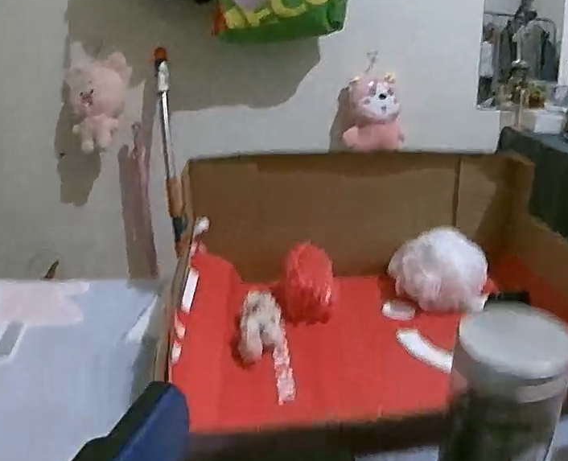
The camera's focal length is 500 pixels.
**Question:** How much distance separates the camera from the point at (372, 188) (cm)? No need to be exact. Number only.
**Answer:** 50

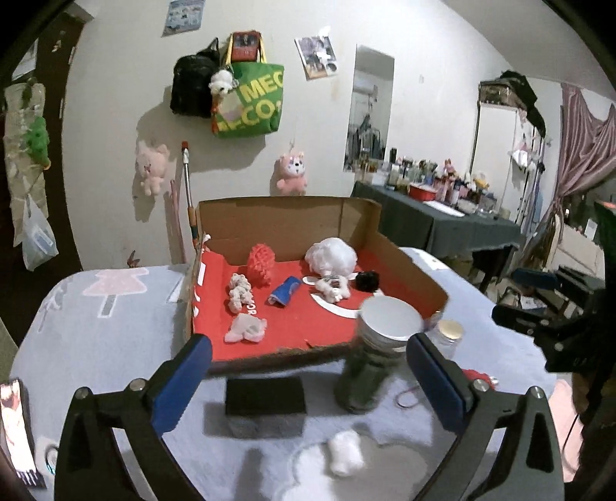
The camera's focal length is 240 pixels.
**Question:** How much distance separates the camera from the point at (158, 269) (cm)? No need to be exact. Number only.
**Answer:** 42

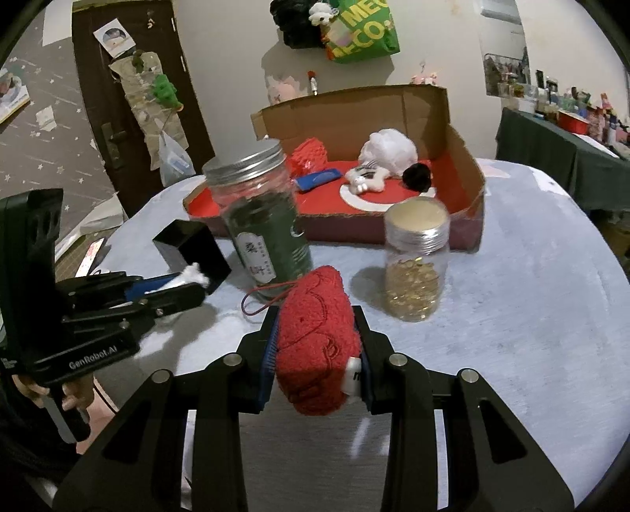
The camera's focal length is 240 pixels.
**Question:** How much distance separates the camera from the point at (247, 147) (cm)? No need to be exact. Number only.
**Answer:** 16

